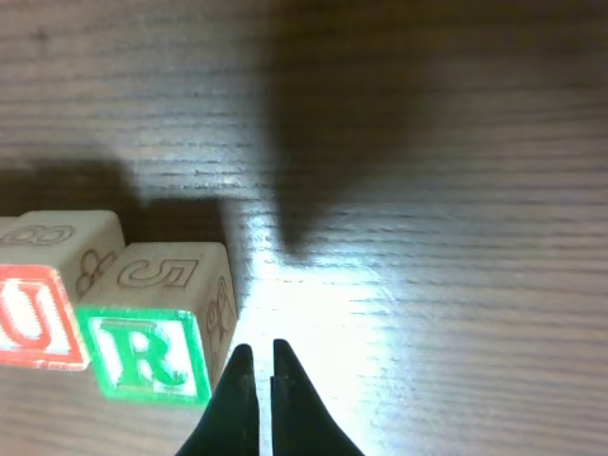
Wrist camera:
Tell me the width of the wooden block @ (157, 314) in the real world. It's about 1.6 inches across.
